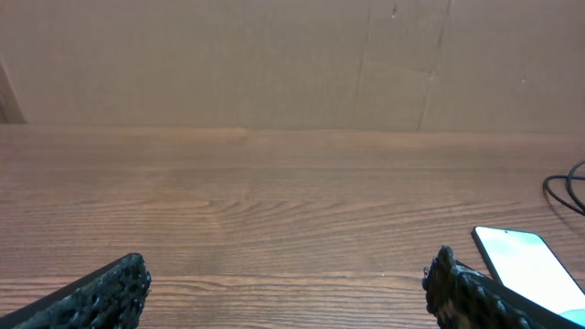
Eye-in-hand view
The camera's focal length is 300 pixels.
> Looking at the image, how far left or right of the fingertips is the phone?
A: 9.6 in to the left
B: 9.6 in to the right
B
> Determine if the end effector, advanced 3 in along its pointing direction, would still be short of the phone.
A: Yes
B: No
A
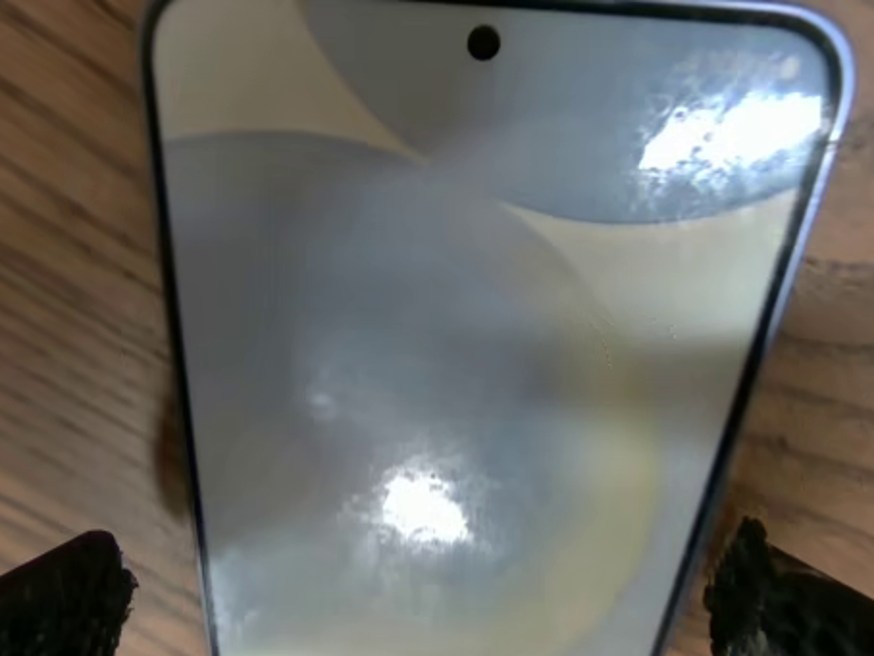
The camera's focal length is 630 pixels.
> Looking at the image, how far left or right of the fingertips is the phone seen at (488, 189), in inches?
0.3 in to the right
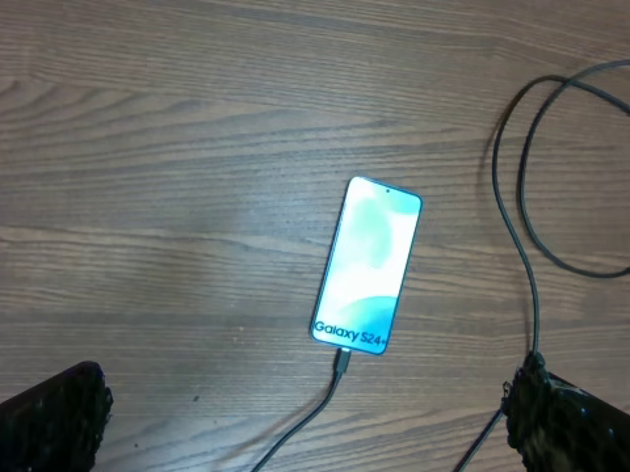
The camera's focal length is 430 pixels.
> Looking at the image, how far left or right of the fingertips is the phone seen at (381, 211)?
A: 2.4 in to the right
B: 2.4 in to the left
A
